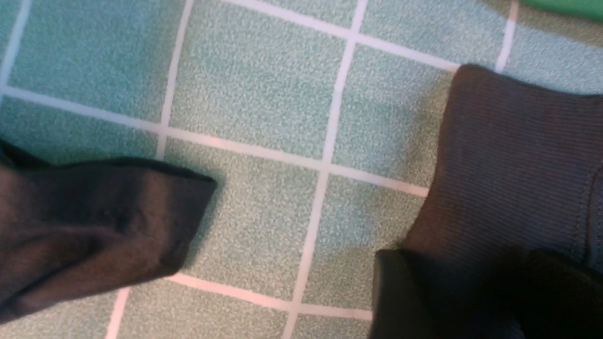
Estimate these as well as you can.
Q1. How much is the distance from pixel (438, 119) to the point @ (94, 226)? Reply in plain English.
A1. ~9.7 cm

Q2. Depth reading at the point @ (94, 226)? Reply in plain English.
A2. Depth: 10.0 cm.

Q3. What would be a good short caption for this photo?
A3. Dark fabric on a teal grid surface

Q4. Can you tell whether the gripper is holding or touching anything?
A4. It isn't clear, as the dark shapes at the bottom right overlap the dark fabric there but no firm grip can be seen.

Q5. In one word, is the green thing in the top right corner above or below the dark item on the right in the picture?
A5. Above

